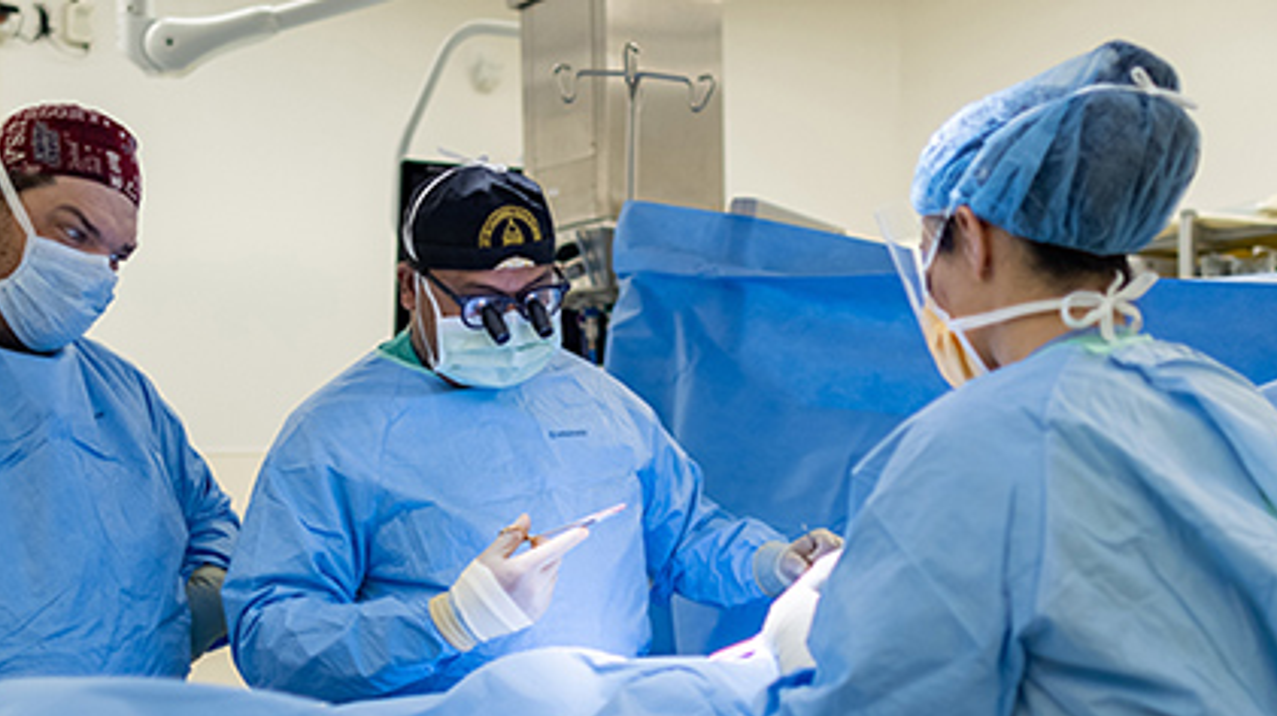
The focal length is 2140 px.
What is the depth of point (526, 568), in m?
2.241
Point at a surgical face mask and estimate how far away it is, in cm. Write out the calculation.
Pixel: (956, 329)
Opposite edges: (917, 317), (1138, 310)
Span in pixels = √((1138 − 917)² + (317 − 310)²) = 221 px
Real span ≈ 19.8 cm
Distance = focal length × real span / span in pixels = 2140 × 19.8 / 221 = 191.7 cm
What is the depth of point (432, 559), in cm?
237.7
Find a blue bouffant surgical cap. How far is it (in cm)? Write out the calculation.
Pixel: (1069, 153)
Opposite edges: (914, 183), (1196, 128)
Span in pixels = √((1196 − 914)² + (183 − 128)²) = 287 px
Real span ≈ 24.0 cm
Distance = focal length × real span / span in pixels = 2140 × 24.0 / 287 = 179.0 cm
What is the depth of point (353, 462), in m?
2.390
